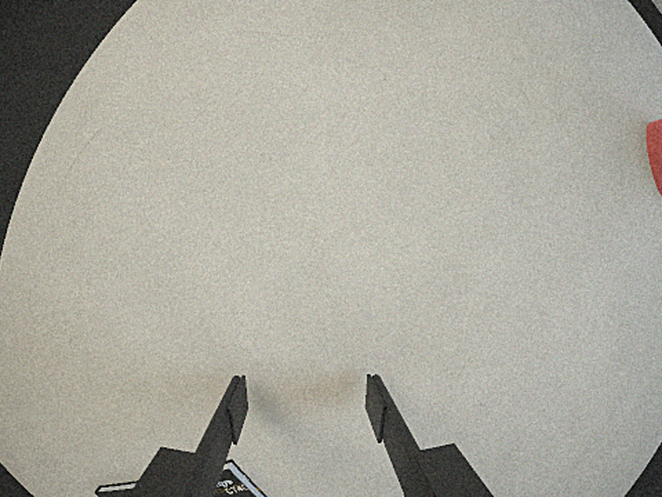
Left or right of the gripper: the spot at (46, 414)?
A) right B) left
B)
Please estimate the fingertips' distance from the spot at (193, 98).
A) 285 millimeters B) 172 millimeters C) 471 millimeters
B)
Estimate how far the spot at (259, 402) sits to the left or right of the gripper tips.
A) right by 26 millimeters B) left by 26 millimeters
B)
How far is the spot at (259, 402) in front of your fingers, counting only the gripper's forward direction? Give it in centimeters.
0.8 centimeters
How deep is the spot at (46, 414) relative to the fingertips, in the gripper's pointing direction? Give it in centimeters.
0.9 centimeters
